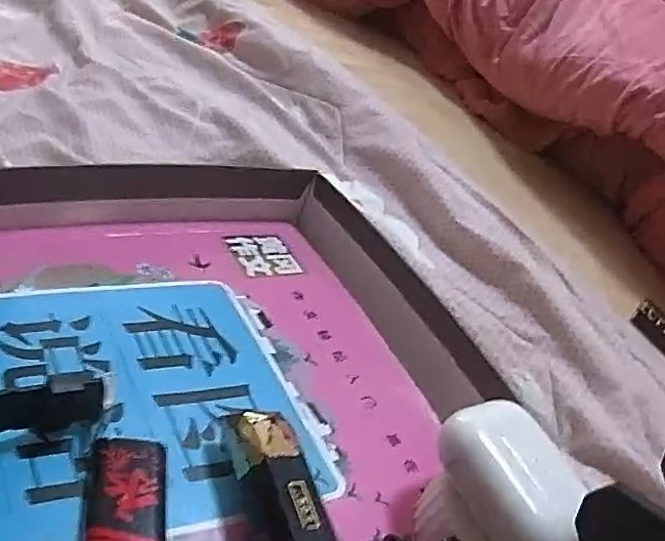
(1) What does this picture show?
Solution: It shows a shallow dark-rimmed box on a pale cloth, holding a pink and blue book with Chinese characters and several small objects.
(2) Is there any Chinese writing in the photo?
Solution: Yes, there is.
(3) How far away does the point seen at (501, 493) sit from the point where this was shot? Roughly is fine.
Solution: 18 cm.
(4) Camera-to-shallow box seen at (9, 190) range? Roughly is fine.
Solution: 25 cm.
(5) From where the camera stands, is the pink book seen at (30, 302) or the spot at (257, 99) closer?
Solution: The pink book seen at (30, 302).
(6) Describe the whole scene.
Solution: A shallow box with dark edges sits on a pale, wrinkled cloth, with a pink and blue book cover bearing Chinese characters inside it. Several dark items, one with red markings and one with a gold-colored end, lie over the cover, and a rounded glossy white object is at the lower right. Bunched pink-red fabric fills the upper right corner.
